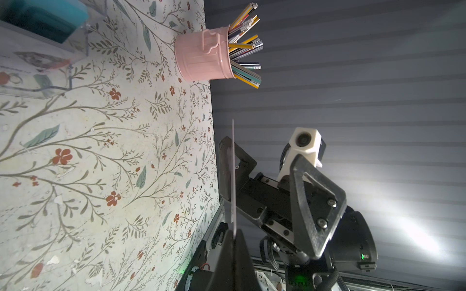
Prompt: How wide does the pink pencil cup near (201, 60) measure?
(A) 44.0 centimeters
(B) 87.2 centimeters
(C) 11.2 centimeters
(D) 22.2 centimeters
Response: C

